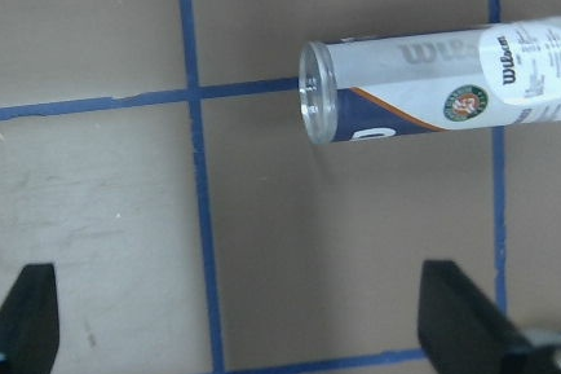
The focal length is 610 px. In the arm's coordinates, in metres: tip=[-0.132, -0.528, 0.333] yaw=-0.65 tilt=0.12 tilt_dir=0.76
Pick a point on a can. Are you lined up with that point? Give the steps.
Can: at (524, 71)
Spot straight below the gripper: (210, 145)
Error right in the picture ≈ 0.209 m
Error up in the picture ≈ 0.054 m
Picture right, in the arm's axes = (cos(yaw), sin(yaw)) = (cos(-0.65), sin(-0.65)) = (0.796, -0.605)
Picture up, in the arm's axes = (-sin(yaw), cos(yaw)) = (0.605, 0.796)
Move = error right × picture right + error up × picture up = 0.209 × (0.796, -0.605) + 0.054 × (0.605, 0.796) = (0.199, -0.083) m
Target = tip + move = (-0.132, -0.528) + (0.199, -0.083) = (0.067, -0.611) m
Distance to move = √(0.199² + (-0.083)²) = 0.216 m
Lined up (within 0.02 m)? 0.216 ≥ 0.02, so no
